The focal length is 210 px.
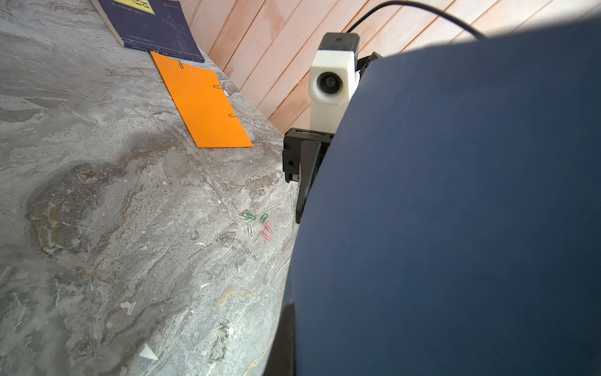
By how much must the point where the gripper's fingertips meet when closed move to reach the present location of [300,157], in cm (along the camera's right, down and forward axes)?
(0.5, -8.6, 13.2)

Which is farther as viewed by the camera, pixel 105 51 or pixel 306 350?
pixel 105 51

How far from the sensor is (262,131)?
0.558m

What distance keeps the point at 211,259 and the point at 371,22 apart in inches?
23.66

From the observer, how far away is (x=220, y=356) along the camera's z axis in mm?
253

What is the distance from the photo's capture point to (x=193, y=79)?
18.02 inches

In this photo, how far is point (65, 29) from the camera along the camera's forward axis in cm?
30.9

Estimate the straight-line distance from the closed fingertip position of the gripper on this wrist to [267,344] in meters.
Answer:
0.258

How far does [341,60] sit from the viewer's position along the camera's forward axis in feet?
0.533

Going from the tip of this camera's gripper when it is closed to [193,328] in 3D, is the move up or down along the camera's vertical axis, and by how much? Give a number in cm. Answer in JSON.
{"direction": "down", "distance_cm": 9.9}

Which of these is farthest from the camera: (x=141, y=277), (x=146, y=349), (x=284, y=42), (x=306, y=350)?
(x=284, y=42)

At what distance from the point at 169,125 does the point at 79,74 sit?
11.9 cm

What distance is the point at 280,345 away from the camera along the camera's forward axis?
0.068m

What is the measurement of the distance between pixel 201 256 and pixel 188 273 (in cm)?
2.7

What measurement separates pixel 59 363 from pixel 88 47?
1.278 ft

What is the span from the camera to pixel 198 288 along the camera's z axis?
0.889 ft

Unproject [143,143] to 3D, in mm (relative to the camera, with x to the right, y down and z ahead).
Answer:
(-224, -68, 311)

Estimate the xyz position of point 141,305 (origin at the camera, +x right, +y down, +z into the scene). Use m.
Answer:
(-0.163, 0.113, 0.224)

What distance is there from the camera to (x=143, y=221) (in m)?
0.263

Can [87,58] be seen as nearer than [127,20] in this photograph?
Yes

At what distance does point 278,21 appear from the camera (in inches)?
21.21

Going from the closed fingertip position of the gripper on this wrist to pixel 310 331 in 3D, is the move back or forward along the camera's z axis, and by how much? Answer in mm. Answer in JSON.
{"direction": "back", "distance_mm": 23}

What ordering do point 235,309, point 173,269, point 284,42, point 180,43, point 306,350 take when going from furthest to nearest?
point 284,42, point 180,43, point 235,309, point 173,269, point 306,350

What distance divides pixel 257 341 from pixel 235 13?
68.2cm

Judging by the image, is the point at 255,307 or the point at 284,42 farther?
the point at 284,42

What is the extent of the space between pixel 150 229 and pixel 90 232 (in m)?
0.054

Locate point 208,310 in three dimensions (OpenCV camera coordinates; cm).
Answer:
(-11.0, 14.0, 26.6)
